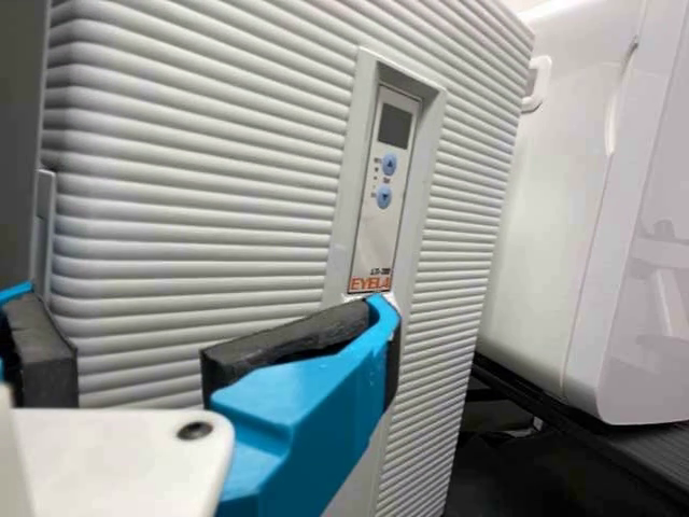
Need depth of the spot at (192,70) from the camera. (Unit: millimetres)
192
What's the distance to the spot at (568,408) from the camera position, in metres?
0.451
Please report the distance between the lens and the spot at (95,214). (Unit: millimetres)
178
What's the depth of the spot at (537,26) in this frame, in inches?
19.7
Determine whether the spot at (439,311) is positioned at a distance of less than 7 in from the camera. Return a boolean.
false
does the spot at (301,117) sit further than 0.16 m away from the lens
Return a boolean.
true
